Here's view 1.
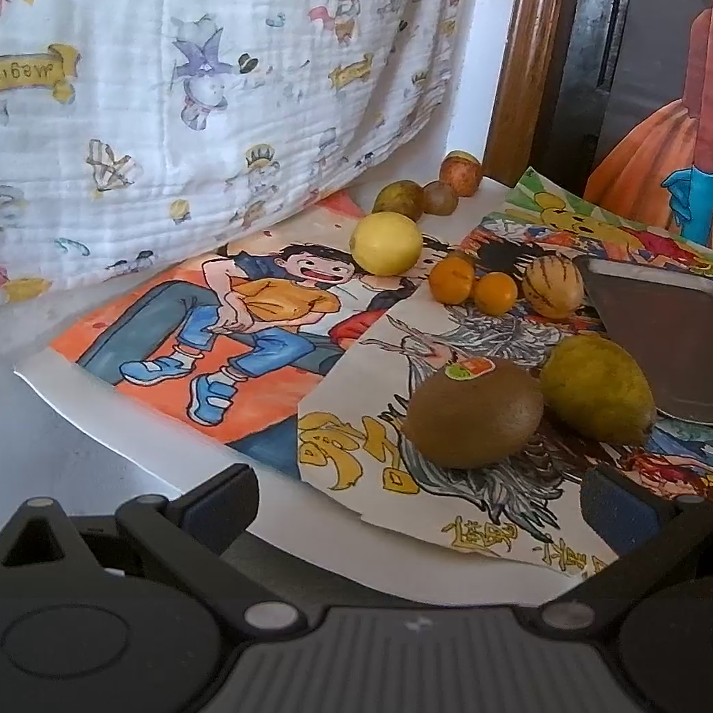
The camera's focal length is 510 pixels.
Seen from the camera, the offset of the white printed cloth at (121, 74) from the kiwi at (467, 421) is 17.8 centimeters left, 17.7 centimeters up and 0.6 centimeters back.
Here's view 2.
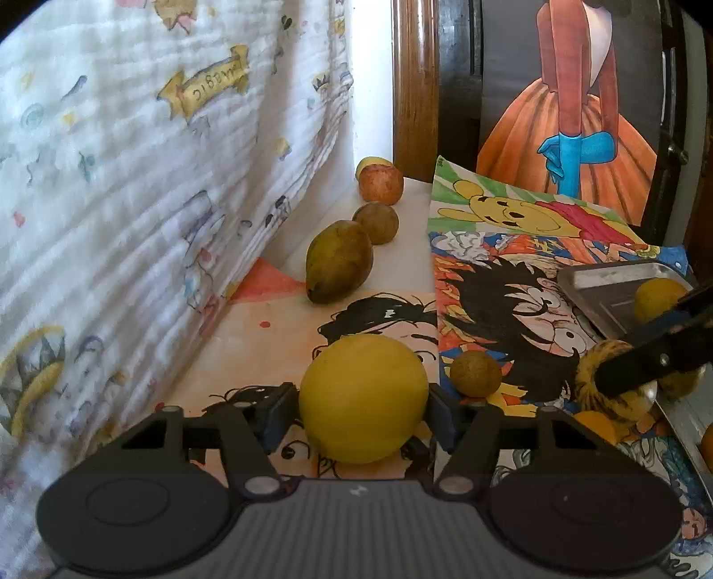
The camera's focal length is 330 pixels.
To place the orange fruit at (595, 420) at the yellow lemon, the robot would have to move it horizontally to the left in the image.
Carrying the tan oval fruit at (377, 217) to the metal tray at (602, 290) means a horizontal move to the right in the frame.
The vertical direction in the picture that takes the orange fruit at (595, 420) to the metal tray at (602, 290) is up.
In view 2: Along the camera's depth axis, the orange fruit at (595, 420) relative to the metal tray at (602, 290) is closer.
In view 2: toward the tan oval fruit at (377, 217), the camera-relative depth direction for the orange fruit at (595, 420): farther
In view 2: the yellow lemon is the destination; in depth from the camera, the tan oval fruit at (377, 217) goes closer
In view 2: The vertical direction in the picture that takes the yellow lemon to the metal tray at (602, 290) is up.
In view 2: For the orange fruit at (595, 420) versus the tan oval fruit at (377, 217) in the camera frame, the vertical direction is down.
